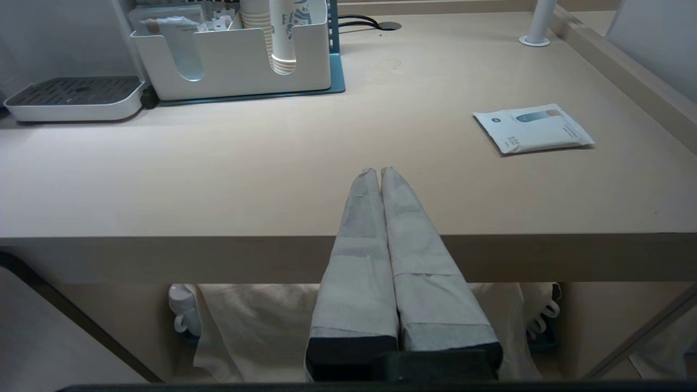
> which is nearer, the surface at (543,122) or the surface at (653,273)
the surface at (653,273)
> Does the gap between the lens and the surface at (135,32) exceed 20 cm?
yes
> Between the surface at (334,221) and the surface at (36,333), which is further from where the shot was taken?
the surface at (36,333)
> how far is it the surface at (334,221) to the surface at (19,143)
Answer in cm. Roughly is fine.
49 cm
